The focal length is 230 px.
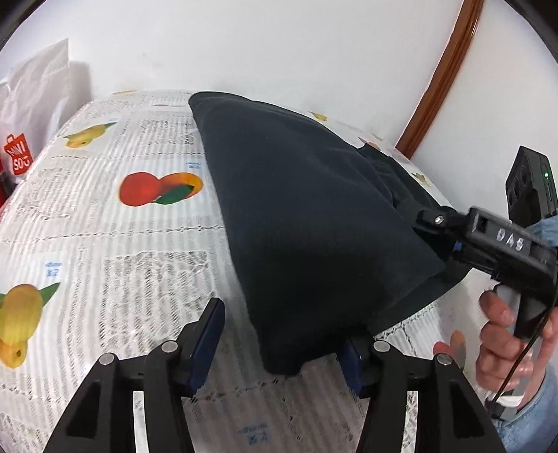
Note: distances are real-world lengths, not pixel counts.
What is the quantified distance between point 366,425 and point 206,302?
11.2 centimetres

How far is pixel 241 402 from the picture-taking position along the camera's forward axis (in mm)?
90

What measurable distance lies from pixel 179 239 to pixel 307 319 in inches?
4.22

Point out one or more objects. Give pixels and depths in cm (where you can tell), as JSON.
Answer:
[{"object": "white bag", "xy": [33, 97]}, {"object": "black garment", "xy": [308, 218]}, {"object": "fruit-print tablecloth", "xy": [96, 247], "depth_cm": 12.1}]

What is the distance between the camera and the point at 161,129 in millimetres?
260

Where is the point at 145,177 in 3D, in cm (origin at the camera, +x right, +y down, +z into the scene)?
(-12.9, -5.1, 18.8)

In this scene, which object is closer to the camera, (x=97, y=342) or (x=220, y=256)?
(x=97, y=342)

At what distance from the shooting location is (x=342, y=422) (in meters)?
0.092

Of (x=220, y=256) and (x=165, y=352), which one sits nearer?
(x=165, y=352)

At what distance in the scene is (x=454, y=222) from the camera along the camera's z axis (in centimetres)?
12.2

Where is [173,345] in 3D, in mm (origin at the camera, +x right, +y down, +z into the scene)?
(-40, 44, 69)

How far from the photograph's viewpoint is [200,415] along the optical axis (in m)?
0.078

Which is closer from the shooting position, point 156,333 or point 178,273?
point 156,333

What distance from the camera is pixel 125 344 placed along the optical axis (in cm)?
8.9

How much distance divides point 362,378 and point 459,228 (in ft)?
0.412

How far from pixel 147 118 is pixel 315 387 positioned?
38.4 cm

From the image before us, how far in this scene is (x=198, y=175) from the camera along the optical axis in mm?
213

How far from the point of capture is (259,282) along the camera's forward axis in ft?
0.354
